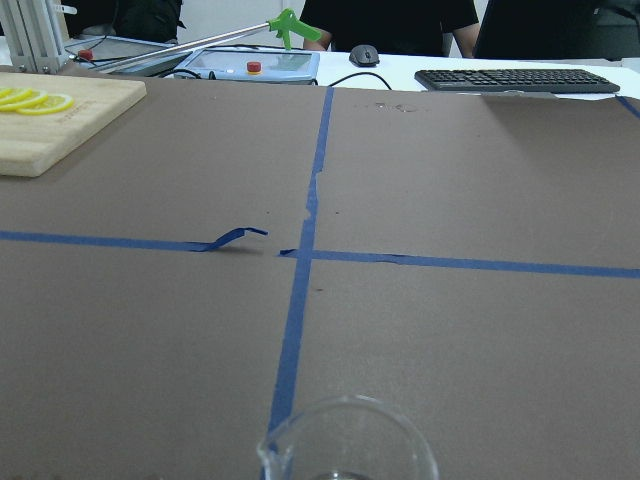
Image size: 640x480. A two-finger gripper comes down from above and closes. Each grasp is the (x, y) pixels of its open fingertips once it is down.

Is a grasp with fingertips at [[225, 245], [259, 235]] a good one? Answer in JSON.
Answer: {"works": false, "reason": "slips"}

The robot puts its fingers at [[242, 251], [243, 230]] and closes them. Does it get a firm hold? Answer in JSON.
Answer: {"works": true}

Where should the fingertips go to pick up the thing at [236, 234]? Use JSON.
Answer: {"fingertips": [[235, 258], [250, 223]]}

